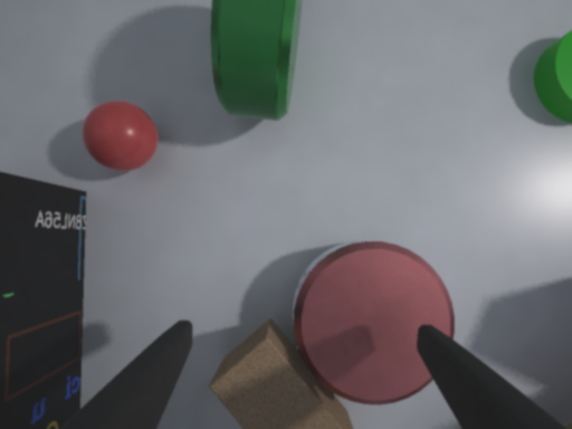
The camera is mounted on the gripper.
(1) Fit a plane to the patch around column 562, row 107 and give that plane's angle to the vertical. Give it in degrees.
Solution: 0
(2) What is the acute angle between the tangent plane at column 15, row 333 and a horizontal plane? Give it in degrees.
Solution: 90
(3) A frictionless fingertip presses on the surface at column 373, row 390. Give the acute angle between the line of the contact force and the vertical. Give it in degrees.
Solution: 0
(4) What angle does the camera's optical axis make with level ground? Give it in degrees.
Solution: 86
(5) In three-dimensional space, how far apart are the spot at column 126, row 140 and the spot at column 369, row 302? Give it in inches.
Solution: 6.1
